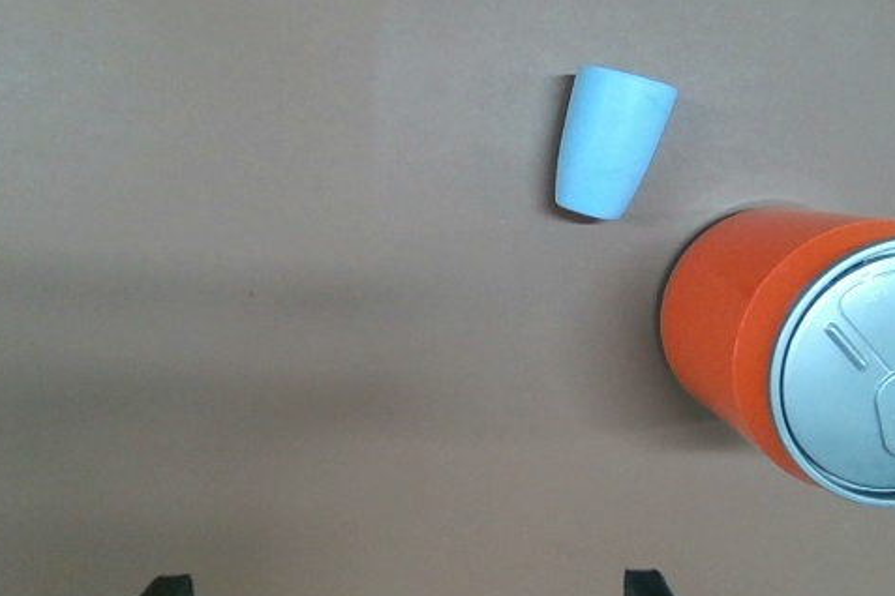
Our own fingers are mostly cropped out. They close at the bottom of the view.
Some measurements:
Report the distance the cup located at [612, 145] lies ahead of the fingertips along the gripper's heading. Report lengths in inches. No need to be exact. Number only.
16
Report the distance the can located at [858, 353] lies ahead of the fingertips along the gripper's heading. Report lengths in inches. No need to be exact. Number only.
10
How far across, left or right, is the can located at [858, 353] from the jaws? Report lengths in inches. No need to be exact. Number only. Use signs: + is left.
-10
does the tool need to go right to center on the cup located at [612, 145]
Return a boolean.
true
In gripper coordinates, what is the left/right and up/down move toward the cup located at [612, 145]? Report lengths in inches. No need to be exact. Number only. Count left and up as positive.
-5, 6
